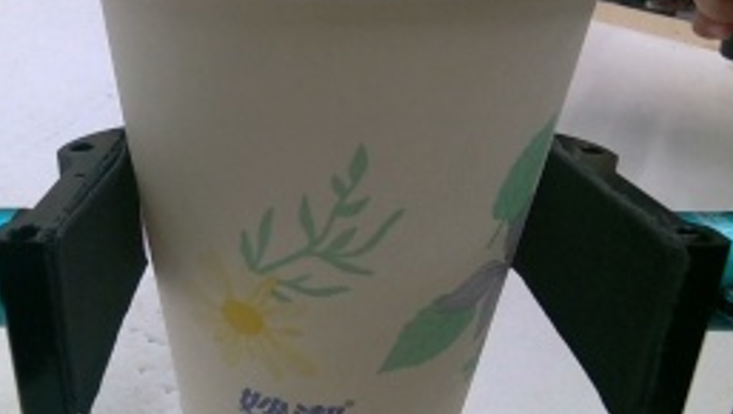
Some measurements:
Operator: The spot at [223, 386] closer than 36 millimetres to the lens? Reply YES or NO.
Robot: NO
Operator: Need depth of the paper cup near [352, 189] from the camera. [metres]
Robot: 0.067 metres
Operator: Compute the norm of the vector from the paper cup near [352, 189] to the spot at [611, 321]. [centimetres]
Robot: 3.8 centimetres
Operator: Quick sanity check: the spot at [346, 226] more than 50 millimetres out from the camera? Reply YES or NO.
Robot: YES
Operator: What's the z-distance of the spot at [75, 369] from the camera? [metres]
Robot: 0.072 metres
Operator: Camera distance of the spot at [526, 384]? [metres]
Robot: 0.210 metres
